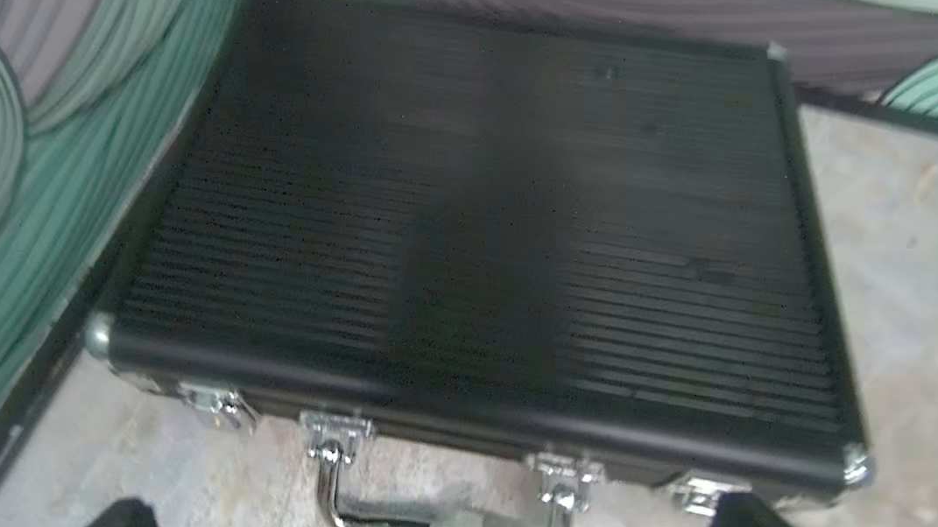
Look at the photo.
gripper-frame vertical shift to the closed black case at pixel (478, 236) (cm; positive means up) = -4.4
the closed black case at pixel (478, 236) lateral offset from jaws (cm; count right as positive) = 1.9
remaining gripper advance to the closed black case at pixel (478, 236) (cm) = 14.9
